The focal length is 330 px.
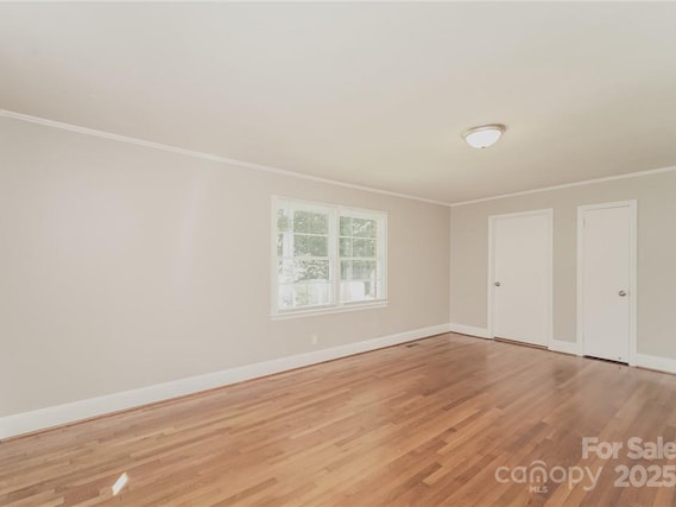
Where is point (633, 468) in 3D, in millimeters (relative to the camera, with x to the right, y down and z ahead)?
(2003, 1460, 2321)

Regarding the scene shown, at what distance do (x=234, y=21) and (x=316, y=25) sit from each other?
405mm

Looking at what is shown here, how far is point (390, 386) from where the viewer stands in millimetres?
3689

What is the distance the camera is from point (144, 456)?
229 centimetres

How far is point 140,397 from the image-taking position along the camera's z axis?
3.07 m

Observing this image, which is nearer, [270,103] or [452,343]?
[270,103]

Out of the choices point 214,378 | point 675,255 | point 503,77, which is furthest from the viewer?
point 675,255

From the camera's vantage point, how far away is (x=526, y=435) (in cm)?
269

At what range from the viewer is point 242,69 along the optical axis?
6.54 ft

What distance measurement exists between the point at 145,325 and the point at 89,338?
447 millimetres

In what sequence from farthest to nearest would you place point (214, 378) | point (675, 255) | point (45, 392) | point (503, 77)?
1. point (675, 255)
2. point (214, 378)
3. point (45, 392)
4. point (503, 77)

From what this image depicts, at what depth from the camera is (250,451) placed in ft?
7.79

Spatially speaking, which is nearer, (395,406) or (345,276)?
(395,406)

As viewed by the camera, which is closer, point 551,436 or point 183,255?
point 551,436

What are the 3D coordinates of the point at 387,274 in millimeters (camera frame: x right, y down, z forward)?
(809, 350, 5447)

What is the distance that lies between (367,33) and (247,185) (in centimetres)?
250

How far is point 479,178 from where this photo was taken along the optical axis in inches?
186

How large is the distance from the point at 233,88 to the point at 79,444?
2.87 m

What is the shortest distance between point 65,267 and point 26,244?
0.32 meters

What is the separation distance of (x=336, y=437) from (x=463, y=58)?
276 centimetres

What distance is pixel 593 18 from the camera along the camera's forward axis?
1.64 meters

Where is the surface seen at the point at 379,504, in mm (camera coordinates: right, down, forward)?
(233, 1432, 1890)

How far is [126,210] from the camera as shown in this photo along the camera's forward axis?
3.03m
